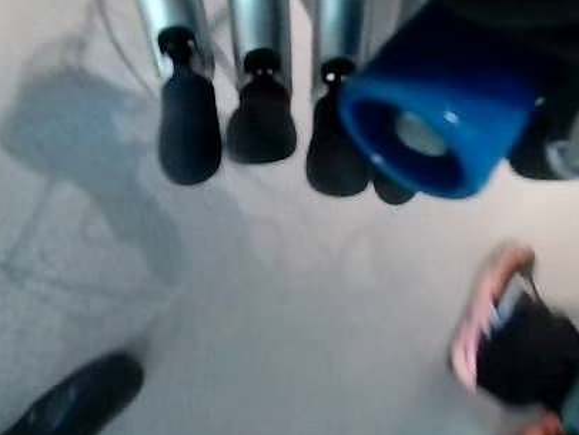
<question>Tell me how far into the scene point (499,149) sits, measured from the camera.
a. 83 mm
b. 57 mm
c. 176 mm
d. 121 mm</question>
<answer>a</answer>
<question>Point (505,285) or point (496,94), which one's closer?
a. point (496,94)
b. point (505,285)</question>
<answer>a</answer>
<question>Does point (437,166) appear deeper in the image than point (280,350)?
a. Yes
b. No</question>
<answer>b</answer>
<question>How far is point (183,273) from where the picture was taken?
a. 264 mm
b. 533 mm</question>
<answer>b</answer>
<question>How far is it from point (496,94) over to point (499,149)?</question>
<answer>10 mm</answer>
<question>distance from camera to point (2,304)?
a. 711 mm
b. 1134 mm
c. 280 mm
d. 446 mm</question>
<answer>d</answer>
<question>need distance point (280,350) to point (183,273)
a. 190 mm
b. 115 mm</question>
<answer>a</answer>
